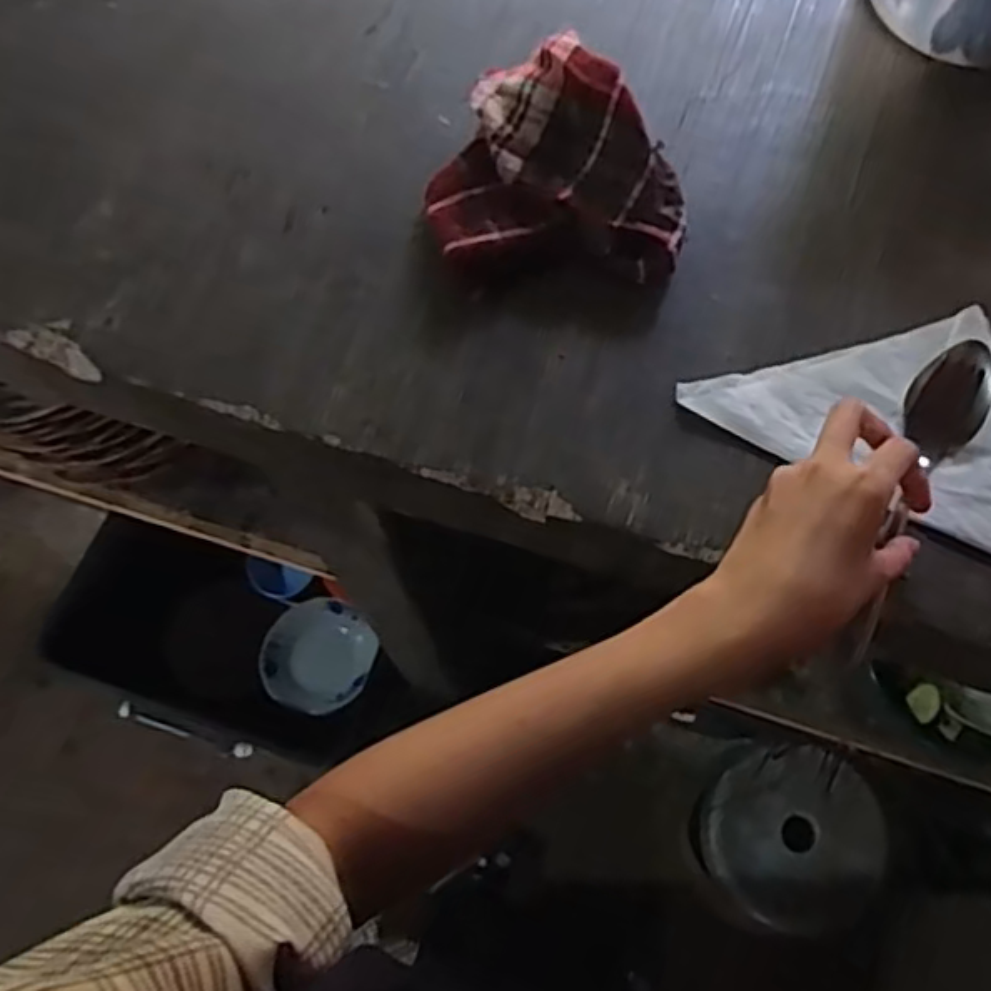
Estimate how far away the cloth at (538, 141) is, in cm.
50.1
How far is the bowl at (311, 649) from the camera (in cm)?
124.8
